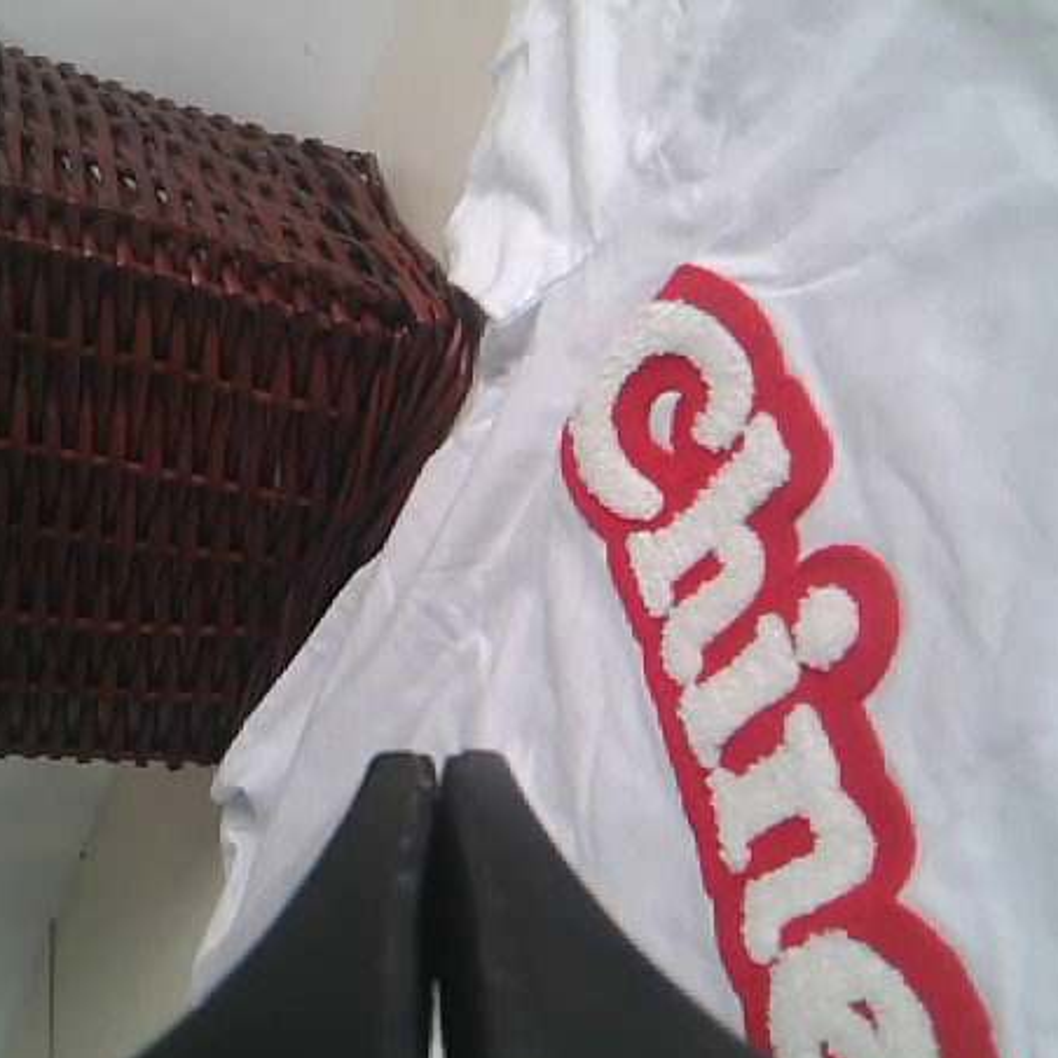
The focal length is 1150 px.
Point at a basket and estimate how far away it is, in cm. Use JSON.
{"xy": [78, 368], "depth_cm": 43.9}
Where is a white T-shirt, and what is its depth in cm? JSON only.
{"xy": [818, 661], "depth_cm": 27.7}
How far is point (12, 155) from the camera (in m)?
0.44
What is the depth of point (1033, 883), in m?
0.22
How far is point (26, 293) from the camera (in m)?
0.42
